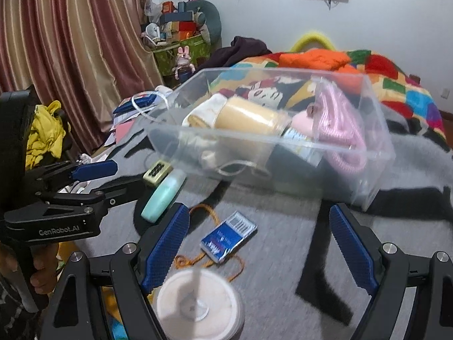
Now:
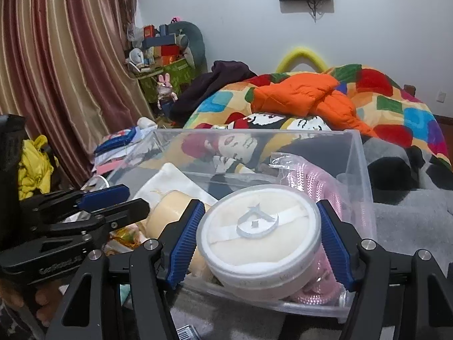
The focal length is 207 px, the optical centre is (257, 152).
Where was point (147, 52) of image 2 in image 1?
[164, 26]
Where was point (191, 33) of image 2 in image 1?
[209, 11]
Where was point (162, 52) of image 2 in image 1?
[180, 27]
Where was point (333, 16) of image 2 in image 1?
[348, 6]
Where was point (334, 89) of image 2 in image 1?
[347, 64]
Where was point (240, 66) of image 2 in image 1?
[258, 43]
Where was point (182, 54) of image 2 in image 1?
[199, 31]
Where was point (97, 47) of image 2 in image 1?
[114, 20]
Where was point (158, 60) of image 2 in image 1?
[175, 34]
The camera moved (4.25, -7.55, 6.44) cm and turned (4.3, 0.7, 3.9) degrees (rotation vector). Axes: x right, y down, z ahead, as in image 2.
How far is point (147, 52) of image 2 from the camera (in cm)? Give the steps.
In image 1: (164, 26)
Lens distortion: too large to triangulate
Estimated depth ≈ 140.4 cm
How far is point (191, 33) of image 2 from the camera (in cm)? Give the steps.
In image 1: (209, 11)
Lens distortion: too large to triangulate
Estimated depth ≈ 154.7 cm
